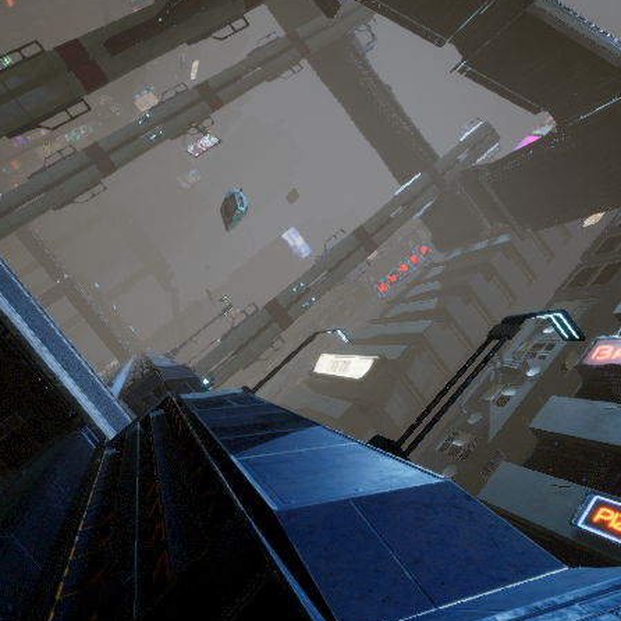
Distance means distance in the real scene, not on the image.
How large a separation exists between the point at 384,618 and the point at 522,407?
786 inches

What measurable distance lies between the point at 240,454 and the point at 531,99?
28545mm

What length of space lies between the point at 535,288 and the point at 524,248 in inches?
137

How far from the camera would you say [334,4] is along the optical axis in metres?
21.3

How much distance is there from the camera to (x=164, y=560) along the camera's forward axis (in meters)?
2.67

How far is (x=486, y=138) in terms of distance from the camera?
39.4 m

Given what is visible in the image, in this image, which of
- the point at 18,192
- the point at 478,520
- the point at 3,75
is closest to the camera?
the point at 478,520

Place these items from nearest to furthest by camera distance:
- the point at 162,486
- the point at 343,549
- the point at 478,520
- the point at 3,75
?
the point at 343,549, the point at 478,520, the point at 162,486, the point at 3,75

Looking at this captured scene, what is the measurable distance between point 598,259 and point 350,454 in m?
26.7

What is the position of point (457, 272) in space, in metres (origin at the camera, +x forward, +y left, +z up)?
(40.93, -13.20, 3.68)

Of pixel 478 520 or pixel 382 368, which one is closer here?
pixel 478 520

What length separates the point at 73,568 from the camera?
2.96 m

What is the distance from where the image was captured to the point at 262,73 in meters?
32.0

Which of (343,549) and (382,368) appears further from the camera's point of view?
(382,368)

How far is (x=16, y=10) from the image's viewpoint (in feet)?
193

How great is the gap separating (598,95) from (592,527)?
878 inches

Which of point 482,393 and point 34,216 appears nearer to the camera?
point 482,393

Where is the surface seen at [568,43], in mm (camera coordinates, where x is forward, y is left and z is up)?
(20795, -12429, 12911)

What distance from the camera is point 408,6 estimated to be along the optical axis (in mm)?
21769

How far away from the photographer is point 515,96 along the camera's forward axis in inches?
991

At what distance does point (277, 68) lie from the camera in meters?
32.4

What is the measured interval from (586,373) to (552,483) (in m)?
5.08

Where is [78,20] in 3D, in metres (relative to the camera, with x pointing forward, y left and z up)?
(67.97, 39.05, 48.86)
